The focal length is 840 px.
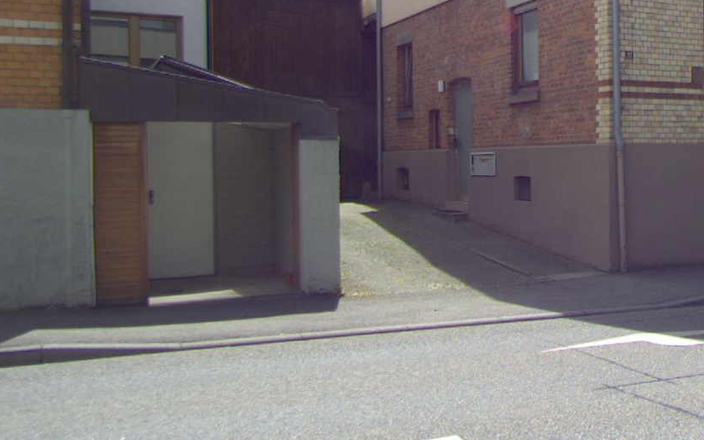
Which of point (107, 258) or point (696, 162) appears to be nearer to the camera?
point (107, 258)

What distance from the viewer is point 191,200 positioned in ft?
37.6

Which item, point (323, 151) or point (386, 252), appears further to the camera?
point (386, 252)

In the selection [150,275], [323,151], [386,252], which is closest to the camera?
[323,151]

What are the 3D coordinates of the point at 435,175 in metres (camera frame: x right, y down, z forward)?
(1.64, -0.83, 16.28)

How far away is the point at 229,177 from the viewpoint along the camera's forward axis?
37.8 ft

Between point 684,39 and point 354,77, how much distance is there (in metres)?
10.7

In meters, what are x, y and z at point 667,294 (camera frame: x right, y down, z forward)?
(3.54, 0.84, 9.05)

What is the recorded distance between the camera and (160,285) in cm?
1028

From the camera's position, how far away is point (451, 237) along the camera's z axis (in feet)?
42.2

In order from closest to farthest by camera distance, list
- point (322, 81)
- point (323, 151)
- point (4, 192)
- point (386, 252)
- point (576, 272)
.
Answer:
point (4, 192)
point (323, 151)
point (576, 272)
point (386, 252)
point (322, 81)

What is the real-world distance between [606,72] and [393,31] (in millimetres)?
8061

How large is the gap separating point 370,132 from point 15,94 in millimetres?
12917

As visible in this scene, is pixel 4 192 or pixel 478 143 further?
pixel 478 143

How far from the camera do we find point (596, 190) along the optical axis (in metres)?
11.0

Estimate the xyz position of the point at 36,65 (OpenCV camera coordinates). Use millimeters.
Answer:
(-2997, -1470, 8853)

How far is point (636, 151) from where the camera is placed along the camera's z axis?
11.0 metres

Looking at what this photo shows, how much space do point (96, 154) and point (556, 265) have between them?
19.0 ft

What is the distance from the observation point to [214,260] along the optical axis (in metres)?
11.5

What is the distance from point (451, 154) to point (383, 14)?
14.2ft

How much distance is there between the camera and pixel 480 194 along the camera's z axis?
47.5 ft

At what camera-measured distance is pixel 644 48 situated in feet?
36.3

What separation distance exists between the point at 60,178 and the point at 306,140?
8.01ft
